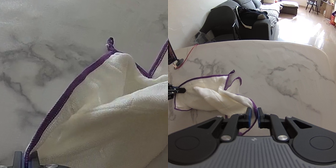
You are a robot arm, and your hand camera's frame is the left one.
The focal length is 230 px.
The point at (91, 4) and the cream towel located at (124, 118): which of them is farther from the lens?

point at (91, 4)

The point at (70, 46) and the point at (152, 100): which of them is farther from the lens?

point at (70, 46)

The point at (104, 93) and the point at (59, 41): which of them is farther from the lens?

point at (59, 41)

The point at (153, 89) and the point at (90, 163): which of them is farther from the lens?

point at (153, 89)

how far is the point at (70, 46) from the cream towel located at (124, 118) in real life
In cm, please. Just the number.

14.5

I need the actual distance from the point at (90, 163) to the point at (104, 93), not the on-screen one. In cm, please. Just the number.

6.1

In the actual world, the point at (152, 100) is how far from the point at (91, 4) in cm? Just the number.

23.2

